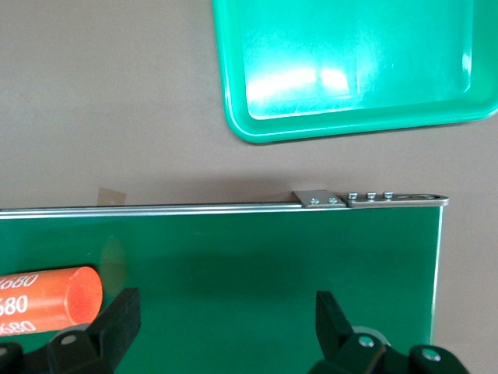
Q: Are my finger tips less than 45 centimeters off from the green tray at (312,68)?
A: yes
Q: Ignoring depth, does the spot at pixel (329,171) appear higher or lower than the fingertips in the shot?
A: higher
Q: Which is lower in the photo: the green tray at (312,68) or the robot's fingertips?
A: the robot's fingertips
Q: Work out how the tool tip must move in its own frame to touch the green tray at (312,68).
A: right by 7.1 centimeters; up by 15.9 centimeters; forward by 14.0 centimeters
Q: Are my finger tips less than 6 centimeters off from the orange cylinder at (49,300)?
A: no
